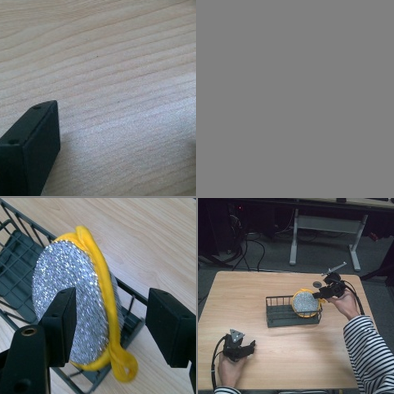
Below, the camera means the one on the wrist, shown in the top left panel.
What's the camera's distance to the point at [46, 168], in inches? The point at [46, 168] sits about 3.2 inches away.
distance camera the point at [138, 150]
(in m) Around 0.107 metres.
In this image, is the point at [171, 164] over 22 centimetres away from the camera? No.
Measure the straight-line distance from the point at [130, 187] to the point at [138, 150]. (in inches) About 0.7 inches.
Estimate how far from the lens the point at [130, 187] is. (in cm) The camera is 9.9 centimetres from the point at [130, 187].
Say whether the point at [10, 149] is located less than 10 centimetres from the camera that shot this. Yes.
